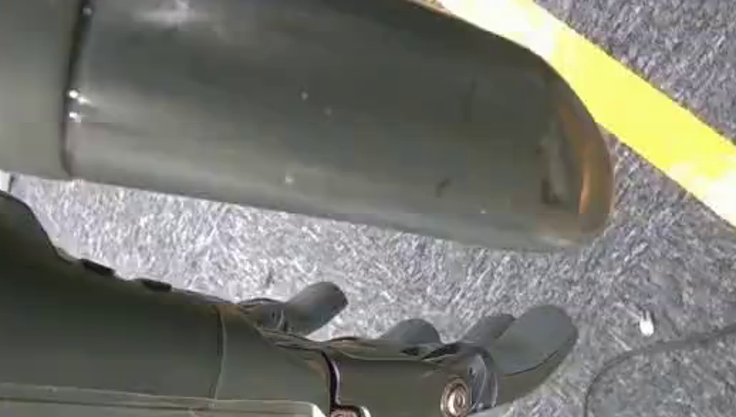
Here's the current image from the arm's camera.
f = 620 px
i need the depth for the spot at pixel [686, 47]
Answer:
56.5 cm
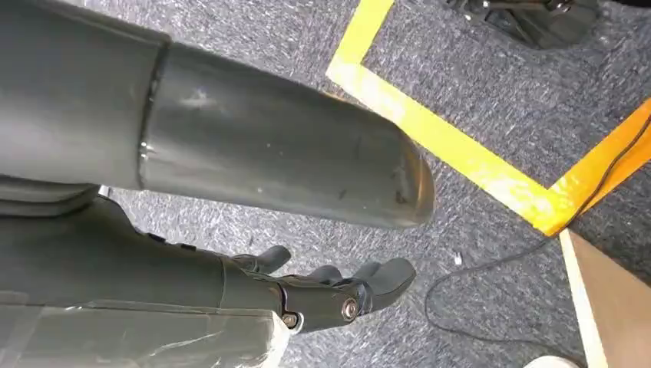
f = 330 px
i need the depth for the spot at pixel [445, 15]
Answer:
58.8 cm
